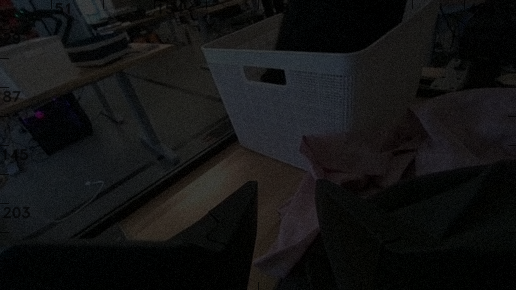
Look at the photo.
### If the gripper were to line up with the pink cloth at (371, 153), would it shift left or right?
Right

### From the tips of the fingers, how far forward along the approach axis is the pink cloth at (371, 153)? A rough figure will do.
221 mm

